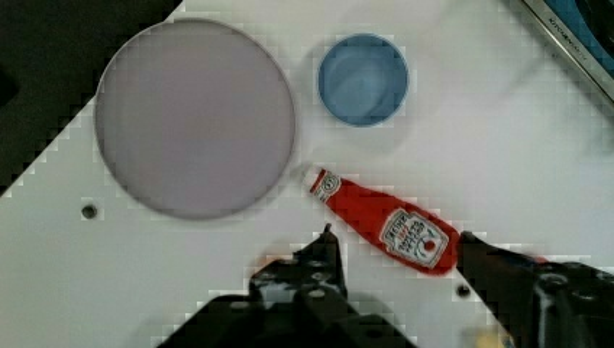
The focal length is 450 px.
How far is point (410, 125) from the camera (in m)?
0.571
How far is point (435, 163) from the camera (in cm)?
56.9
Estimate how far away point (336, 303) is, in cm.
10.7
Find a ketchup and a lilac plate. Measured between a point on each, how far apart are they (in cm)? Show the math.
Ketchup: at (384, 219), depth ≈ 52.9 cm
Lilac plate: at (193, 115), depth ≈ 54.9 cm
Offset in the image plane ≈ 26.3 cm
Depth offset = 54.9 - 52.9 = 2.0 cm
Total distance = √(offset in the image plane² + depth offset²) = √(26.3² + 2.0²) = 26.4 cm
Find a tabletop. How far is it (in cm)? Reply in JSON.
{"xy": [507, 145], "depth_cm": 57.3}
